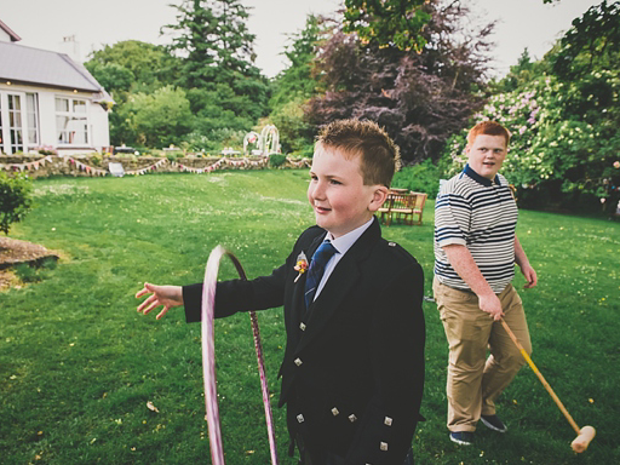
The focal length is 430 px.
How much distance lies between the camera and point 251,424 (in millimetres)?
3997

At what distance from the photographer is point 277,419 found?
408 cm

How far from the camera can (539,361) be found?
5552mm

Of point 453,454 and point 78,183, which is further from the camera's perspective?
point 78,183

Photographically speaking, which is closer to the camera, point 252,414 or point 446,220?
point 446,220

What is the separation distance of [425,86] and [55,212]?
21.1 metres

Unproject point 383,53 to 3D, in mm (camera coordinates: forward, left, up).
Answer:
(27921, -4719, 11583)

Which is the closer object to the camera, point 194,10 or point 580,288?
point 580,288

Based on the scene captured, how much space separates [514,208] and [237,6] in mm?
54392

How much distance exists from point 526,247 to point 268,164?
804 inches

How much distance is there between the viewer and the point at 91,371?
4.63 metres

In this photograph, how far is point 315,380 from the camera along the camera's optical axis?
195 cm

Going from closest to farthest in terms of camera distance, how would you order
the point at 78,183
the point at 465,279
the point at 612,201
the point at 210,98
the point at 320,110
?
1. the point at 465,279
2. the point at 78,183
3. the point at 612,201
4. the point at 320,110
5. the point at 210,98

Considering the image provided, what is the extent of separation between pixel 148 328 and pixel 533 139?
20588 mm

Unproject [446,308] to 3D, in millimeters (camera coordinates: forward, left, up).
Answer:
(3637, -1137, -634)

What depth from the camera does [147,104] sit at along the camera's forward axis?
3650 centimetres

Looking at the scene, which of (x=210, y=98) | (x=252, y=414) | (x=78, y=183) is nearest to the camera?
(x=252, y=414)

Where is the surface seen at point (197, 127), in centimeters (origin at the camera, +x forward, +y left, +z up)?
(3904, 1040, 970)

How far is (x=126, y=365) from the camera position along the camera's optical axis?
4805mm

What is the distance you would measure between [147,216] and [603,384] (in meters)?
12.1

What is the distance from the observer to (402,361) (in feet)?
6.02

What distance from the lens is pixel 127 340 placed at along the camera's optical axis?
535 centimetres

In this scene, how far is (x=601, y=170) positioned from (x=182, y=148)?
2815 cm
